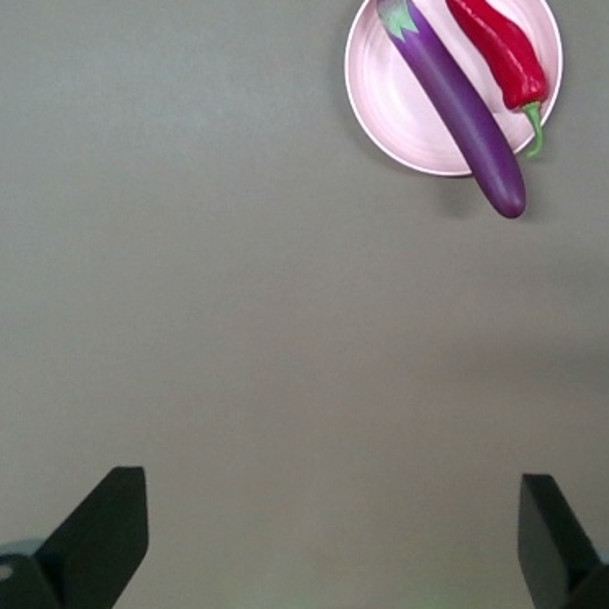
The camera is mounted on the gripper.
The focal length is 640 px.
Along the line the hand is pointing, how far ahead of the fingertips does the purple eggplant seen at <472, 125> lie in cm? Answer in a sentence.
The remaining forward travel before the fingers are even with the purple eggplant seen at <472, 125> is 40.0 cm.
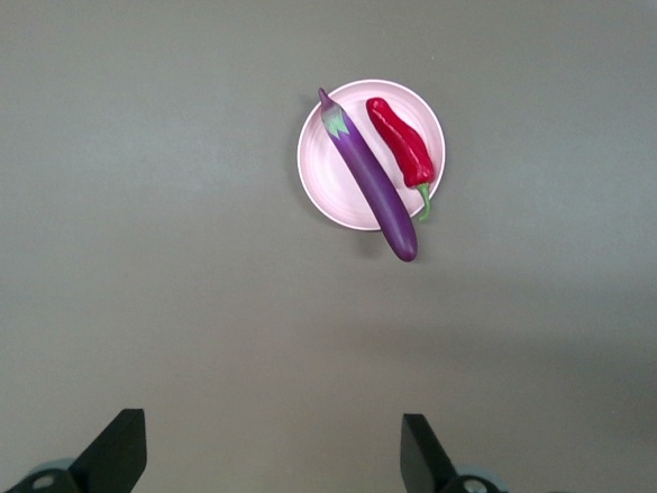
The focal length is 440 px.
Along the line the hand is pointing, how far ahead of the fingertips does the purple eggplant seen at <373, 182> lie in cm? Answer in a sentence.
The remaining forward travel before the fingers are even with the purple eggplant seen at <373, 182> is 40.8 cm.
